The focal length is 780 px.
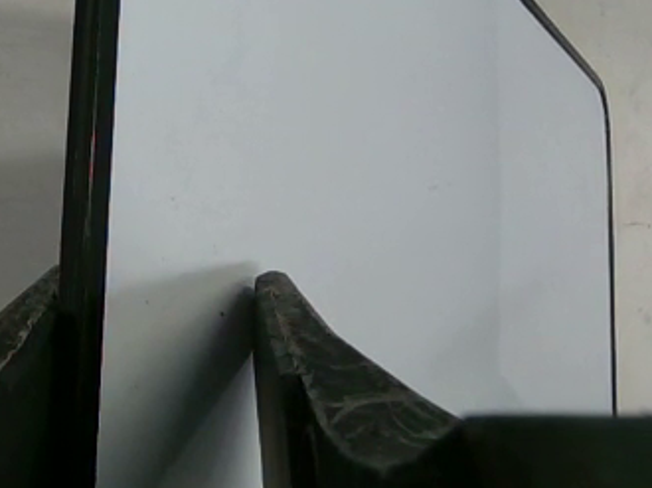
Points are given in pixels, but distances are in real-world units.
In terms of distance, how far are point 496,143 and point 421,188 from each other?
78mm

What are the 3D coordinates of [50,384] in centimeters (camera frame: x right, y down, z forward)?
(-4.0, 2.0, 10.9)

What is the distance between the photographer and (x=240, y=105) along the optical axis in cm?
14.4

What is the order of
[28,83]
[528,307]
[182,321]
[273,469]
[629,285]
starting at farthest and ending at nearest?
[629,285]
[528,307]
[28,83]
[182,321]
[273,469]

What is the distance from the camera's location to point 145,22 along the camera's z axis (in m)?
0.12

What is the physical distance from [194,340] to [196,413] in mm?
12

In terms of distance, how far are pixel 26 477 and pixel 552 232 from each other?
30.4cm

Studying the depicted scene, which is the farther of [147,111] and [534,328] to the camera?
[534,328]

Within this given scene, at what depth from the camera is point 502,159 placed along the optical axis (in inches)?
11.81

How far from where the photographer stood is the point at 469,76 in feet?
0.88

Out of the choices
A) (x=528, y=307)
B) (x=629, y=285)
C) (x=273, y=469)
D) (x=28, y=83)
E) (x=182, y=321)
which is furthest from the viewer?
(x=629, y=285)

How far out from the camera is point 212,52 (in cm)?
13.6

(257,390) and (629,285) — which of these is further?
(629,285)

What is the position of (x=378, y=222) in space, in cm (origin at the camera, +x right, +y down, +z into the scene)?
(1.2, -0.6, 19.9)

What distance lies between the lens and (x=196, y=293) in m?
0.13

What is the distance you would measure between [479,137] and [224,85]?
0.502 feet

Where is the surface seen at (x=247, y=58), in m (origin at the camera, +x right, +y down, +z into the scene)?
(-0.015, -0.035, 0.146)

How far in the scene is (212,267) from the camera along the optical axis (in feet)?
0.45

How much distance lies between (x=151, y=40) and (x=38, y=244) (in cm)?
18.7

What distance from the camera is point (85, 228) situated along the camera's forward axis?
0.11 m

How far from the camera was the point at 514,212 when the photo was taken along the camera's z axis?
12.31 inches

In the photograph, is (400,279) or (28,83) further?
(28,83)

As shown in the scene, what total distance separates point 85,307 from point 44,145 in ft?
0.66
